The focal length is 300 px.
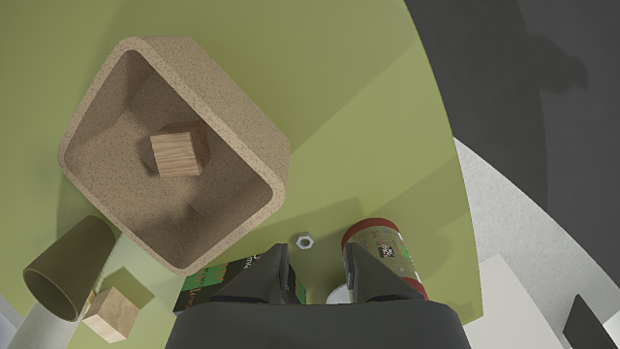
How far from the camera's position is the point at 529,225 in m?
1.413

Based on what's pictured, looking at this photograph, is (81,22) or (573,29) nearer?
(81,22)

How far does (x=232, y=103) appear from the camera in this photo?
197 millimetres

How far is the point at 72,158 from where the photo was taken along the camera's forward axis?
180 millimetres

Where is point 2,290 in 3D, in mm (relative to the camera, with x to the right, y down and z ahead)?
(-729, 274, 384)

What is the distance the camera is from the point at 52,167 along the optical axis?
25.9 centimetres

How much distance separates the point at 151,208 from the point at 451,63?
2.428 feet

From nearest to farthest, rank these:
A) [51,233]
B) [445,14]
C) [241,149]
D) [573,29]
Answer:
[241,149]
[573,29]
[51,233]
[445,14]

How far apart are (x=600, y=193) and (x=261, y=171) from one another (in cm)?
48.5

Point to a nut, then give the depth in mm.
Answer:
[304, 243], 301 mm

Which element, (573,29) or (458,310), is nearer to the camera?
(573,29)

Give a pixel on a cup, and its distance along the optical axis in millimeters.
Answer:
(71, 268), 214 millimeters

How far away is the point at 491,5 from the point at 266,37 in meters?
0.422

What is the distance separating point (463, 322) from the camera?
1.286 feet

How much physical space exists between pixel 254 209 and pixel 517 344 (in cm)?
150.3

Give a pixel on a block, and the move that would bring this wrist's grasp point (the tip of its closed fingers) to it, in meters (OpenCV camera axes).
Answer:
(181,148), offset (-0.103, -0.056, 0.078)

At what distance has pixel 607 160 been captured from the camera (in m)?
0.259

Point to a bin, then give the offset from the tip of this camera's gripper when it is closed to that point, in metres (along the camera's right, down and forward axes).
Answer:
(127, 162), offset (-0.172, -0.048, 0.100)

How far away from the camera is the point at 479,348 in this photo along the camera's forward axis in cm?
109.1

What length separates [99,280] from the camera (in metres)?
0.338

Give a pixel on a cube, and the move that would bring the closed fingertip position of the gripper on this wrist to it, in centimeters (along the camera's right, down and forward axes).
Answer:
(111, 315), offset (-27.7, 15.9, 17.5)

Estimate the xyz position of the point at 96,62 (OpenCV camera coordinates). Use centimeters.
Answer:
(-20.3, -10.6, 21.5)
